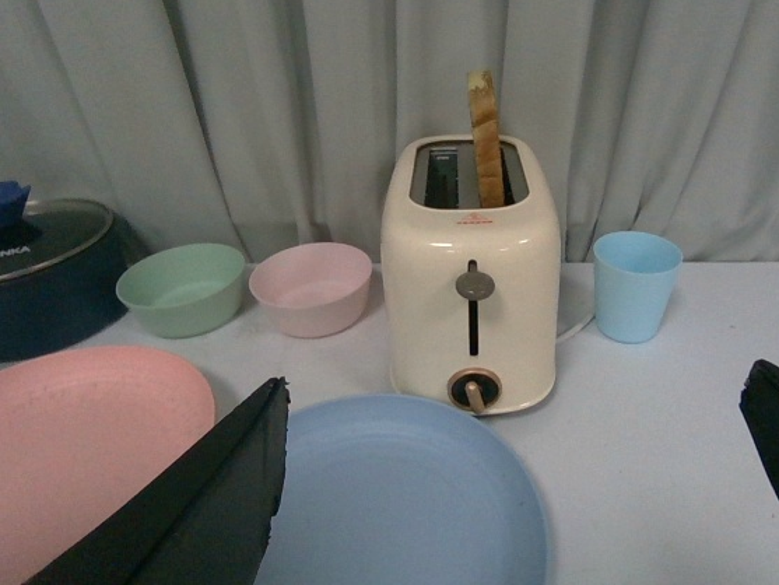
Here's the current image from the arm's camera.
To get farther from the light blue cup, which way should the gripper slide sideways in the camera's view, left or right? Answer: left
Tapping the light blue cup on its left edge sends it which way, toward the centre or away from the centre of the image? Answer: away from the centre
